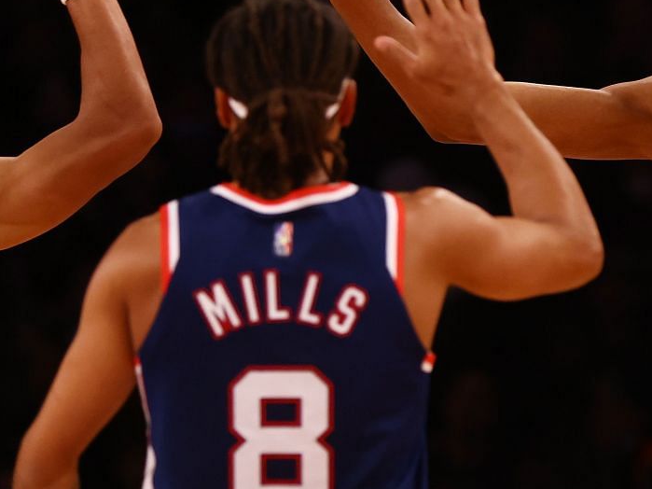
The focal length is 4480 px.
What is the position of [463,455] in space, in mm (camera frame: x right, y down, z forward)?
(707, 1090, 23103)

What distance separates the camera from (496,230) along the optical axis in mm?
8435

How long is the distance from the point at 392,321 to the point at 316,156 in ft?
1.34

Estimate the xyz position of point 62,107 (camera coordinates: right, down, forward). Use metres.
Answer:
(-1.52, -0.79, 25.95)

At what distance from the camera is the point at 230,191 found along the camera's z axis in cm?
860

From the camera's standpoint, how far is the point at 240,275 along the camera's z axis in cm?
837

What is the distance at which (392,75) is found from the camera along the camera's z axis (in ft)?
32.1

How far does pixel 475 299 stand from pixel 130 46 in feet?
46.4

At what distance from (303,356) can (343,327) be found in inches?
3.7

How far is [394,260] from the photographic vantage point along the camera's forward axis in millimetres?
8422

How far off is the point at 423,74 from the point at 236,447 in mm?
830

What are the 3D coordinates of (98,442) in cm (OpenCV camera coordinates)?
(-124, 108, 2438)

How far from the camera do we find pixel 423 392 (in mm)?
8550

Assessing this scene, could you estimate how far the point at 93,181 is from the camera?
31.2ft

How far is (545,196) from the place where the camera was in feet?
27.9

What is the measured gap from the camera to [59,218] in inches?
385
